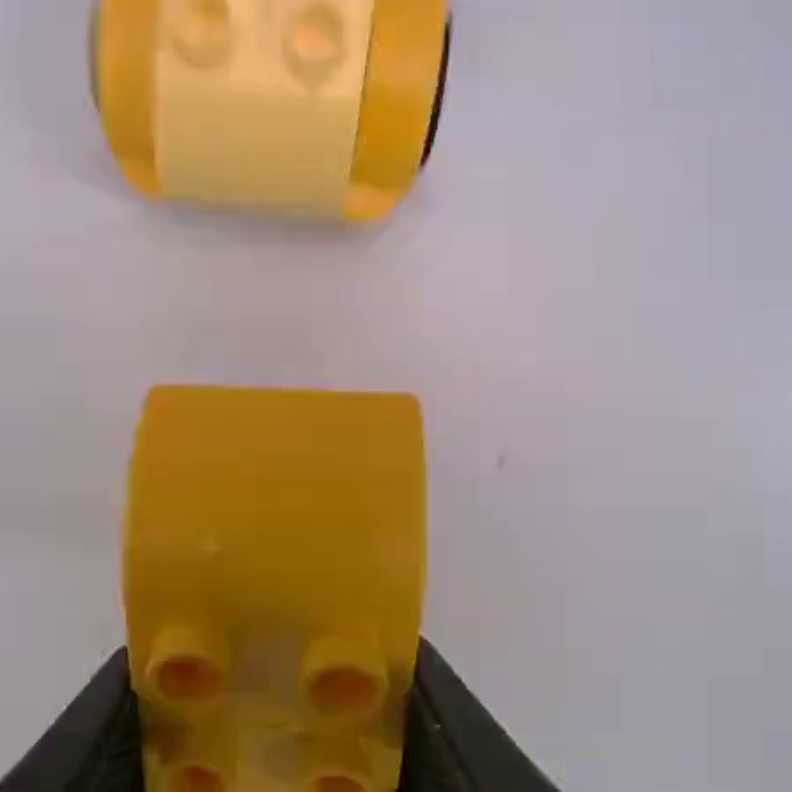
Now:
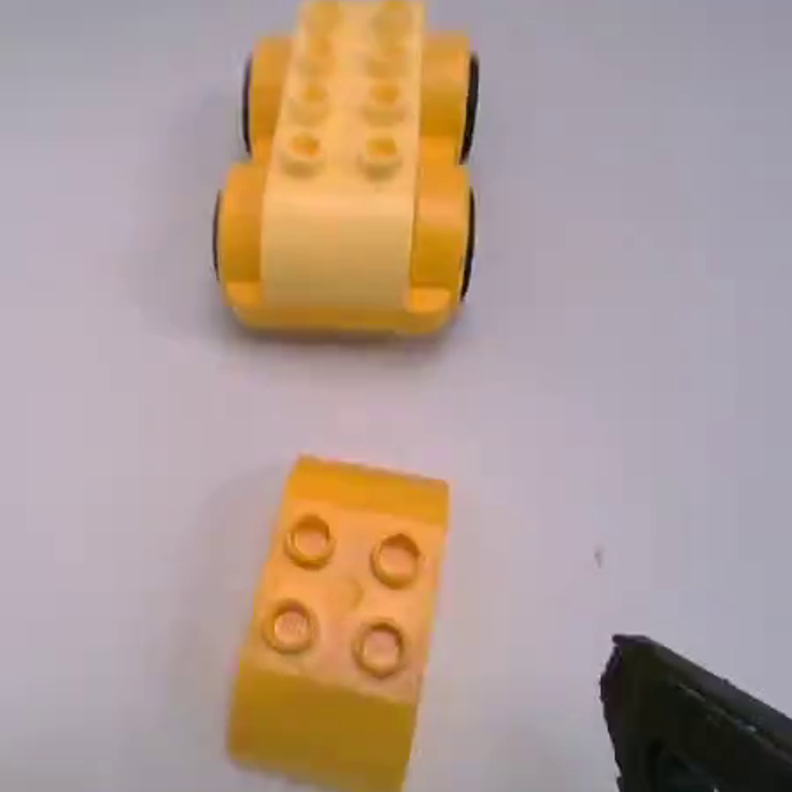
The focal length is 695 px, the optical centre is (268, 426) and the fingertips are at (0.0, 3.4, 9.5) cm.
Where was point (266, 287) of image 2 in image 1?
[165, 176]
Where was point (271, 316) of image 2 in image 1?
[172, 196]
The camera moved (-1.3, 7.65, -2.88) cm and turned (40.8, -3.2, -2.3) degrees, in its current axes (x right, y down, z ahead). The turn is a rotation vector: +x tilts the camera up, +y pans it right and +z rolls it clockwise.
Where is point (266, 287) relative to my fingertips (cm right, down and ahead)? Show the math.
In image 1: (165, 176)
Lens distortion: small
With the camera's turn undone = (165, 176) rotated by (-40.8, 3.2, 2.3) degrees = (205, 690)
Shift in y = 690 − 287 = 403 px
Pixels from centre = 690 − 426 = 264 px
Depth = (focal length × move down − pixels from centre × move ahead) ÷ shift = (695 × 7.65 − 264 × (-2.88)) ÷ 403 = (5316.75 − (-760.32)) ÷ 403 = 6077.07 ÷ 403 = 15.1 cm
Right of the camera = (x − centre x) × depth ÷ focal length = (266 − 268) × 15.1 ÷ 695 = 0.0 cm
Down from the camera = (y − centre y) × depth ÷ focal length = (287 − 426) × 15.1 ÷ 695 = -3.0 cm
From the fingertips = (right, down, depth) − fingertips = (0.0, -3.0, 15.1) − (0.0, 3.4, 9.5) = (0.0, -6.4, 5.6) cm
Between the fingers? no
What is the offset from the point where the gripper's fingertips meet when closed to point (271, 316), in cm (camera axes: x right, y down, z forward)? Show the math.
In image 1: (172, 196)
Lens distortion: small
With the camera's turn undone = (172, 196) rotated by (-40.8, 3.2, 2.3) degrees = (210, 710)
Shift in y = 710 − 316 = 394 px
Pixels from centre = 710 − 426 = 284 px
Depth = (focal length × move down − pixels from centre × move ahead) ÷ shift = (695 × 7.65 − 284 × (-2.88)) ÷ 394 = (5316.75 − (-817.92)) ÷ 394 = 6134.67 ÷ 394 = 15.6 cm
Right of the camera = (x − centre x) × depth ÷ focal length = (271 − 268) × 15.6 ÷ 695 = 0.1 cm
Down from the camera = (y − centre y) × depth ÷ focal length = (316 − 426) × 15.6 ÷ 695 = -2.5 cm
From the fingertips = (right, down, depth) − fingertips = (0.1, -2.5, 15.6) − (0.0, 3.4, 9.5) = (0.1, -5.9, 6.1) cm
Between the fingers? no
